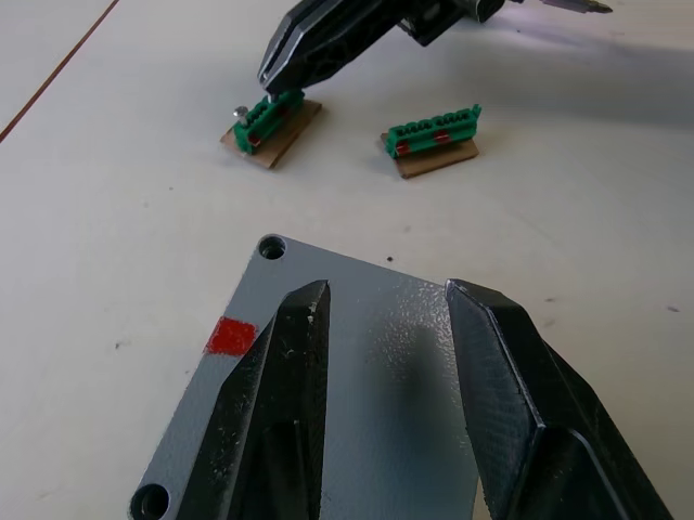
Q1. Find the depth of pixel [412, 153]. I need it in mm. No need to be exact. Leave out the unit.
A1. 212

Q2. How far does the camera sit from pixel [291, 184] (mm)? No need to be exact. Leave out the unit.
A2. 204

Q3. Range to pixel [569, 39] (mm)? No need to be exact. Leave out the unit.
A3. 270

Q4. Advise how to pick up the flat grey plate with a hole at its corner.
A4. Grip it firmly by opposite edges and keep it level as you lift.

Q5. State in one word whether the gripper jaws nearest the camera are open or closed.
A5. Open

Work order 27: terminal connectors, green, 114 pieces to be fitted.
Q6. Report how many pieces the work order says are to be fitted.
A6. The work order says 114 pieces are to be fitted.

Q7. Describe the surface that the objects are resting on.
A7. A whitish, lightly marked flat surface

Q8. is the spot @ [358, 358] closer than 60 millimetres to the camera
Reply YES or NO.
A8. NO.

